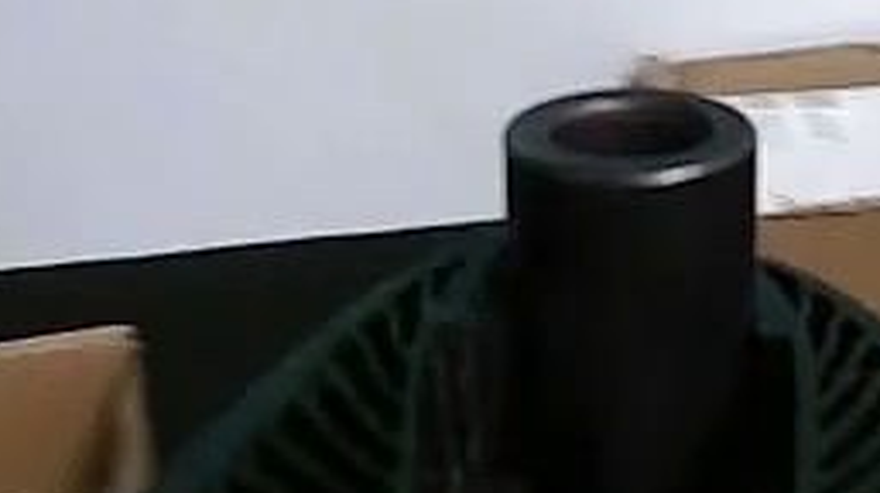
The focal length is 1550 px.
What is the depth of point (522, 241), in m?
0.121
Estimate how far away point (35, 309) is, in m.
0.451
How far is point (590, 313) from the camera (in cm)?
11.8
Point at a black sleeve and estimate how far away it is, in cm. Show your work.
Location: (624, 203)
Edges: (508, 345), (751, 345)
Size in the image = 751 - 508 = 243 px
Physical size ≈ 1.9 cm
Distance = focal length · physical size / size in the image = 1550 · 1.9 / 243 = 12.1 cm
